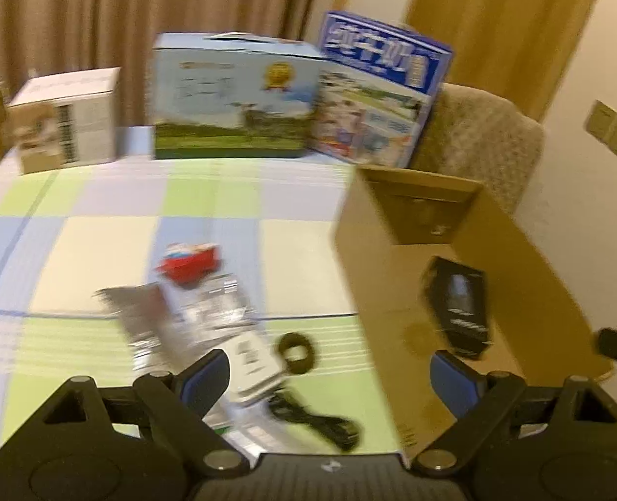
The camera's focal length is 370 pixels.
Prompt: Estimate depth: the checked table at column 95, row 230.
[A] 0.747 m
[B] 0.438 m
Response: [B] 0.438 m

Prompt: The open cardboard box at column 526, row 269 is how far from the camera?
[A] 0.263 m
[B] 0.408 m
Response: [B] 0.408 m

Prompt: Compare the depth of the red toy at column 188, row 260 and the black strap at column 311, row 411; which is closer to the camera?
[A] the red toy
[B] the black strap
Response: [B] the black strap

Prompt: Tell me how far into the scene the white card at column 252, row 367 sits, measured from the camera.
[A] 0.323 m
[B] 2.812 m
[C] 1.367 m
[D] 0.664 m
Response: [A] 0.323 m

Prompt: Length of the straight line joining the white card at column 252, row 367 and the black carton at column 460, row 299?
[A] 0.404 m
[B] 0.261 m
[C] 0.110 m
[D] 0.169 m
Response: [B] 0.261 m

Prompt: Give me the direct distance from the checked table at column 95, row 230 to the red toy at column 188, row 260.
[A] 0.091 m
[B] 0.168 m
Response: [B] 0.168 m

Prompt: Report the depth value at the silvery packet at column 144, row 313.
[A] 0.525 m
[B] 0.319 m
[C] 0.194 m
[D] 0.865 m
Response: [B] 0.319 m

